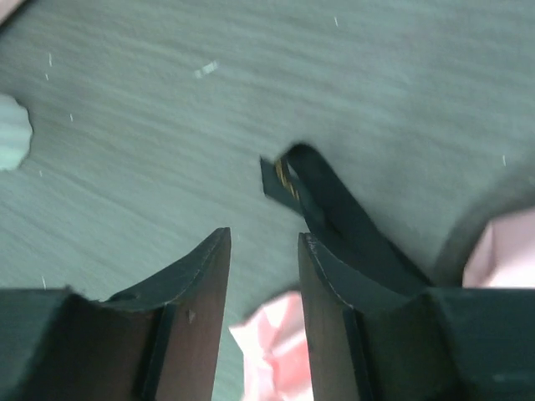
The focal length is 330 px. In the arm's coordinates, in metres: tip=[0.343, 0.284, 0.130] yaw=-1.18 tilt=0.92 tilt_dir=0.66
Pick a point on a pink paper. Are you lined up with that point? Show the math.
Pink paper: at (268, 382)
Going straight down, the gripper lands at: (312, 224)
Offset right in the picture: about -0.015 m
Offset up in the picture: about -0.095 m
Picture right, in the arm's axes = (cos(yaw), sin(yaw)) = (cos(-1.18), sin(-1.18)) = (0.381, -0.925)
Picture up, in the arm's axes = (-sin(yaw), cos(yaw)) = (0.925, 0.381)
Move = offset right * picture right + offset up * picture up = -0.015 * (0.381, -0.925) + (-0.095) * (0.925, 0.381) = (-0.094, -0.022) m
New position = tip + move = (0.343, 0.284) + (-0.094, -0.022) = (0.249, 0.262) m
Distance to move = sqrt((-0.094)^2 + (-0.022)^2) = 0.097 m
Lined up (within 0.02 m)? 0.097 >= 0.02, so no
